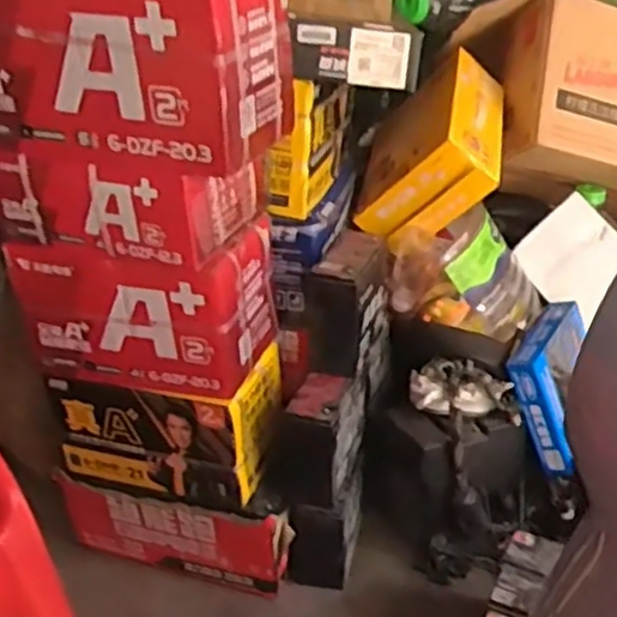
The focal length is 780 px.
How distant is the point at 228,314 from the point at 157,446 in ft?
0.939

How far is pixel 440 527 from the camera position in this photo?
1.358m

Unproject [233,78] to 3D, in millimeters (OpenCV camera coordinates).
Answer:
(-87, -270, 960)

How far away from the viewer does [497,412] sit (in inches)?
52.46

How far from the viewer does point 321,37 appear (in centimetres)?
114.7

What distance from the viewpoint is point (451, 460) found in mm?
1278

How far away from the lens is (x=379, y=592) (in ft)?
4.398

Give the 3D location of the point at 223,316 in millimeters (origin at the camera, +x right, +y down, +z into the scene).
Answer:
(-119, 13, 1120)

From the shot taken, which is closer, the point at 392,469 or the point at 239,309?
the point at 239,309

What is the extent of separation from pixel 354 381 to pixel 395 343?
0.259 m

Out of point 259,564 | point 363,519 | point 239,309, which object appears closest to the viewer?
point 239,309

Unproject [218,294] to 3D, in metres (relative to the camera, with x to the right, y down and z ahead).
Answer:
(-0.124, -0.019, 1.109)

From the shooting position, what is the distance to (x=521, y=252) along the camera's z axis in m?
1.605

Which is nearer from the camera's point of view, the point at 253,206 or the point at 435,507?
the point at 253,206

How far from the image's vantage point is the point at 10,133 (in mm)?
1127

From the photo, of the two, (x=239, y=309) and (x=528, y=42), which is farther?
(x=528, y=42)

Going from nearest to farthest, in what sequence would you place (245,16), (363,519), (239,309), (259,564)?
(245,16)
(239,309)
(259,564)
(363,519)

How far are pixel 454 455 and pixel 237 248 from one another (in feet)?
1.627

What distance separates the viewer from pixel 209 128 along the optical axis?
0.990 metres

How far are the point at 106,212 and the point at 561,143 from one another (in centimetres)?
85.2

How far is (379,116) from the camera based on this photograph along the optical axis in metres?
1.595

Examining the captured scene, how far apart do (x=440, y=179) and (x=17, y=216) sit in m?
0.662

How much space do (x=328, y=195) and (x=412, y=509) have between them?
0.573 meters
